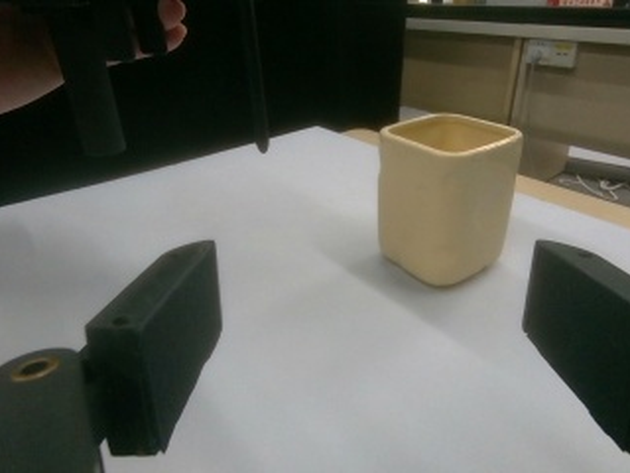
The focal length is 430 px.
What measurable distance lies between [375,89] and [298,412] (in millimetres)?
1199

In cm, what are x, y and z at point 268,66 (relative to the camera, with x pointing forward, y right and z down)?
(104.7, -11.1, -41.6)

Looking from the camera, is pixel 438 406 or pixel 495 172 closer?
pixel 438 406

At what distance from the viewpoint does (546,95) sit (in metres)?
1.473

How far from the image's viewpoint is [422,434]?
0.729ft

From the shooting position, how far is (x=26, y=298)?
1.141 ft

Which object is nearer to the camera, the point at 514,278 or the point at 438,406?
the point at 438,406

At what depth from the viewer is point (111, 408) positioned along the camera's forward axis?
0.221 ft

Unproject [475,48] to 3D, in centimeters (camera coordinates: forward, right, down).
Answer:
(159.5, 61.2, -71.7)

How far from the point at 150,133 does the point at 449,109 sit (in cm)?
127.7

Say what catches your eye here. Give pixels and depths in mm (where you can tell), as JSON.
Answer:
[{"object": "cup", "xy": [449, 198], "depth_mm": 282}, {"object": "pen", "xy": [252, 77]}]

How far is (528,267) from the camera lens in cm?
34.6

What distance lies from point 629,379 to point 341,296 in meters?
0.260

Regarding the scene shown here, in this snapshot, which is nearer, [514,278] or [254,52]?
[254,52]

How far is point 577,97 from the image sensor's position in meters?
1.406

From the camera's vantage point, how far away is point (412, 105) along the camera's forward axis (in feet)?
6.206

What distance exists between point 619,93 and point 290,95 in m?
1.063

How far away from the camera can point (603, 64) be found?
1315mm
